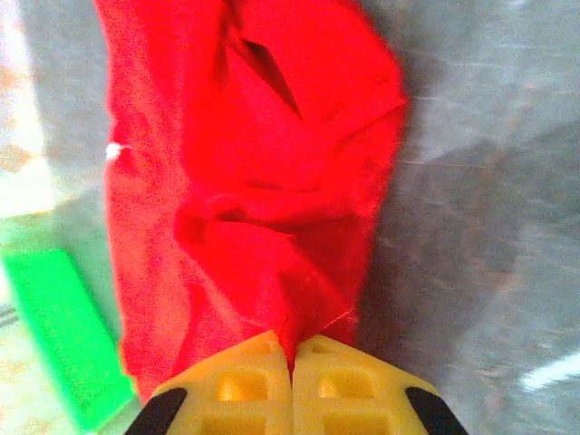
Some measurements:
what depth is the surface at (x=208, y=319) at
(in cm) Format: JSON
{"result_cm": 28.8}
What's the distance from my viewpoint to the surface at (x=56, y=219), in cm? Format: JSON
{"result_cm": 66.0}
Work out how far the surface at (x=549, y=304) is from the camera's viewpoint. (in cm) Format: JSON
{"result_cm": 11.9}
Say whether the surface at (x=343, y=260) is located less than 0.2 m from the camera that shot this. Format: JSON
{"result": true}
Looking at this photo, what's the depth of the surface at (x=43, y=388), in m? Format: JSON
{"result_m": 0.745}
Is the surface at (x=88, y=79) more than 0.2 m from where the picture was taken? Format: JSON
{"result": true}
